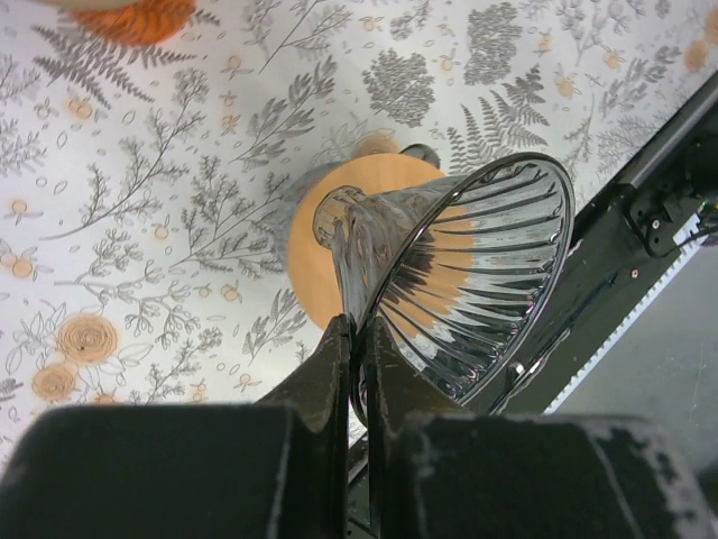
<question>What distance is pixel 453,226 from the camera at?
[A] 0.070 metres
[B] 0.179 metres
[C] 0.112 metres</question>
<answer>[B]</answer>
<question>quick q: pixel 369,331 farther from cam than pixel 67,220?
[A] Yes
[B] No</question>
<answer>[B]</answer>
<question>Please report the distance between the lens and pixel 19,399.
[A] 0.205 metres
[B] 0.319 metres</question>
<answer>[B]</answer>
<question>In this picture, how far from the camera is pixel 135,63?
[A] 0.156 metres
[B] 1.086 metres
[C] 0.569 metres
[D] 0.298 metres</question>
<answer>[D]</answer>
<question>What distance separates pixel 453,226 from pixel 19,399?
[A] 0.482 metres
[B] 0.171 metres
[C] 0.341 metres
[D] 0.241 metres</question>
<answer>[C]</answer>
